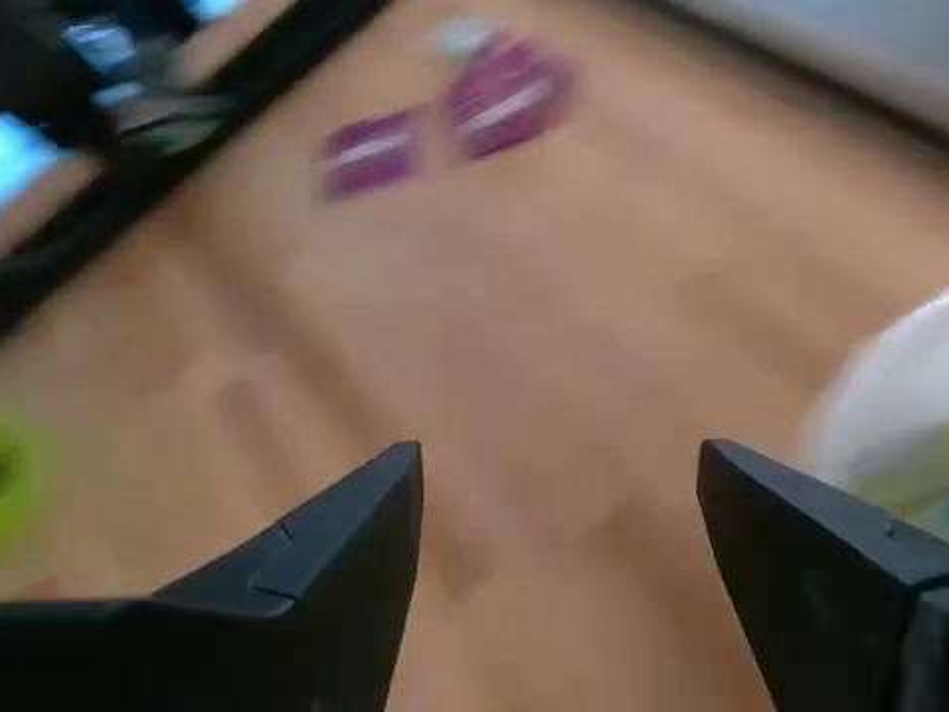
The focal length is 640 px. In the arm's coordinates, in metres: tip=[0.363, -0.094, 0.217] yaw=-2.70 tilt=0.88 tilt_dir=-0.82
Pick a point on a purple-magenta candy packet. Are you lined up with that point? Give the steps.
Purple-magenta candy packet: pixel (370, 147)
Where the gripper would land if it went straight down: (702, 601)
Error right in the image ~ -0.206 m
Error up in the image ~ 0.339 m
Image right, in the arm's axes = (cos(yaw), sin(yaw)) = (cos(-2.70), sin(-2.70)) = (-0.904, -0.427)
Image up, in the arm's axes = (-sin(yaw), cos(yaw)) = (0.427, -0.904)
Move = error right * image right + error up * image up = -0.206 * (-0.904, -0.427) + 0.339 * (0.427, -0.904) = (0.331, -0.218) m
Target = tip + move = (0.363, -0.094) + (0.331, -0.218) = (0.694, -0.312) m
Length of the move = sqrt(0.331**2 + (-0.218)**2) = 0.396 m
Lined up (within 0.02 m)? 0.396 >= 0.02, so no
